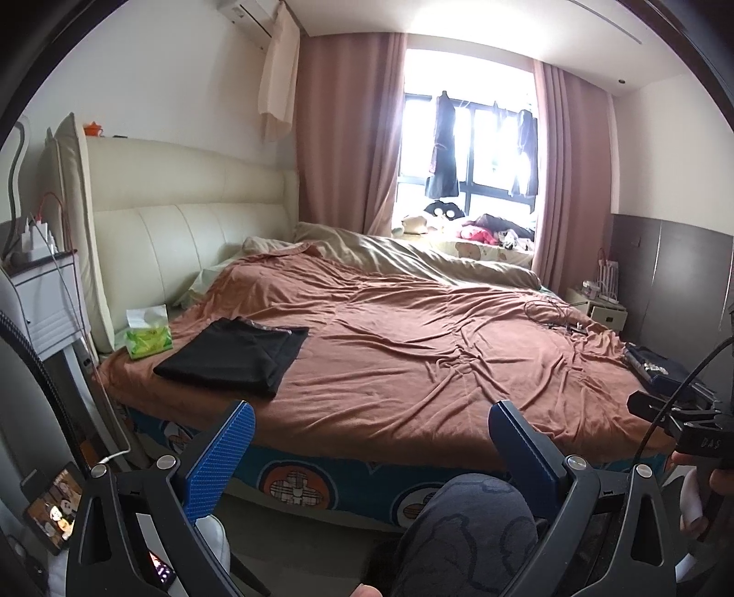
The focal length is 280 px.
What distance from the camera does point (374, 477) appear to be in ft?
1.58

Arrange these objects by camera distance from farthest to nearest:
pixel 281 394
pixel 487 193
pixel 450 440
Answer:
pixel 487 193
pixel 281 394
pixel 450 440

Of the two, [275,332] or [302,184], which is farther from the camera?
[302,184]

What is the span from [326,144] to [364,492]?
6.950 ft

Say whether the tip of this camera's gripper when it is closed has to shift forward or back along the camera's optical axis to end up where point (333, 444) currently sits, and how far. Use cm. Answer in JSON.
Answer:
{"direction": "forward", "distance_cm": 31.7}

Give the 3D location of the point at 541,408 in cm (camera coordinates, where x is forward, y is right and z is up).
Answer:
(51.2, 38.4, -20.0)

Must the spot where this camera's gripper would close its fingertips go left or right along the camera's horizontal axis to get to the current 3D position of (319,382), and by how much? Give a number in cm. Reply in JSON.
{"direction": "left", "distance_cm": 10.3}

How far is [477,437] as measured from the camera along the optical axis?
427 millimetres

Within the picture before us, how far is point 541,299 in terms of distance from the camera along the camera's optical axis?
4.196 feet

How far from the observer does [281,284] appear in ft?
3.43

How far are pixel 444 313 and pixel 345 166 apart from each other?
4.578ft

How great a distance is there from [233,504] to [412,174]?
99.17 inches

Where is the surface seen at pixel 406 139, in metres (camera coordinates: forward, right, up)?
(2.091, 0.341, 1.552)

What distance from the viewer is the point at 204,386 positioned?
1.629 feet

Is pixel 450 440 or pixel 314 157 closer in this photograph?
pixel 450 440

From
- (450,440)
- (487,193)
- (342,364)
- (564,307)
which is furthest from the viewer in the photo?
(487,193)

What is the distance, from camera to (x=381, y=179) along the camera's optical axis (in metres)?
1.82

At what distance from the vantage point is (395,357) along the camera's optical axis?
0.73 metres

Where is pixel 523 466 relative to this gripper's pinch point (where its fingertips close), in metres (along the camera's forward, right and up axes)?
(-0.046, 0.059, -0.022)

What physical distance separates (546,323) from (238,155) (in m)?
1.89

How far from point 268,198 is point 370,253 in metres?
0.79

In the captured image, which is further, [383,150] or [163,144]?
[383,150]

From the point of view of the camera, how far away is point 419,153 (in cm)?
212.6

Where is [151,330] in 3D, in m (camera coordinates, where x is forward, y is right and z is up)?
(0.608, -0.595, -0.036)

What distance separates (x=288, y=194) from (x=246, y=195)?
0.55 meters

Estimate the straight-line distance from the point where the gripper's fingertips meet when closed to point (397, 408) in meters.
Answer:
0.41

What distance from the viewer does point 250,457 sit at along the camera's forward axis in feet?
1.61
